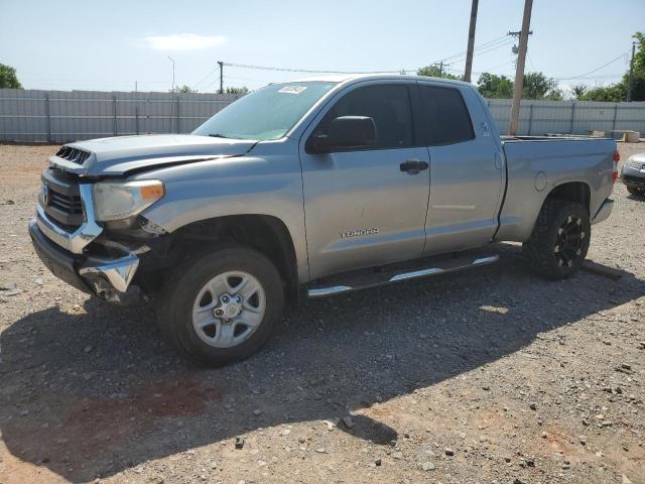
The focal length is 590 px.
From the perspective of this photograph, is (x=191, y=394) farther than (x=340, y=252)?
No

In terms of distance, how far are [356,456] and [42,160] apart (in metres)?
17.4

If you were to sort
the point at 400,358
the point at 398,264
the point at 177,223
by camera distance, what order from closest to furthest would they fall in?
the point at 177,223, the point at 400,358, the point at 398,264

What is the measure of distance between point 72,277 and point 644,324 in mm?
4599

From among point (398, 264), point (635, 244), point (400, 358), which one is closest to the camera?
point (400, 358)

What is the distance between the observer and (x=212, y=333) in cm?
396

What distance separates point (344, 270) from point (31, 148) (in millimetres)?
21009

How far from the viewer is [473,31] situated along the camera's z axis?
20234 mm

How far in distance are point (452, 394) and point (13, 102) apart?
84.4 feet

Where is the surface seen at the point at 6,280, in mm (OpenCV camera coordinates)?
(-2885, 354, 5426)

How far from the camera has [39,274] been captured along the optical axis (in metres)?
5.63

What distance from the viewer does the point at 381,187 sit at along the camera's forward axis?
4.50 meters

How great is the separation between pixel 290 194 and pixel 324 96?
0.88 meters

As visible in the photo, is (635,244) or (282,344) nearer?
(282,344)

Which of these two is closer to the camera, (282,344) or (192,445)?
(192,445)

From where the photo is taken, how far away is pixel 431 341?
4.58m

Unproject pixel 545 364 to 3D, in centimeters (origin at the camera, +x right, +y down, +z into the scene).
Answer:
(160, 88, 426)

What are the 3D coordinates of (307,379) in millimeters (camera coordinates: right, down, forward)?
(-96, 902, 3898)

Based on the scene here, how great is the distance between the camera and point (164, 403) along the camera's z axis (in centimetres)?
354

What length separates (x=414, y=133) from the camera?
4852 mm

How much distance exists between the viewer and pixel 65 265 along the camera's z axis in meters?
3.68

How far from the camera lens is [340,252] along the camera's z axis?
442 cm

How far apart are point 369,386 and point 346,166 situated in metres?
1.56
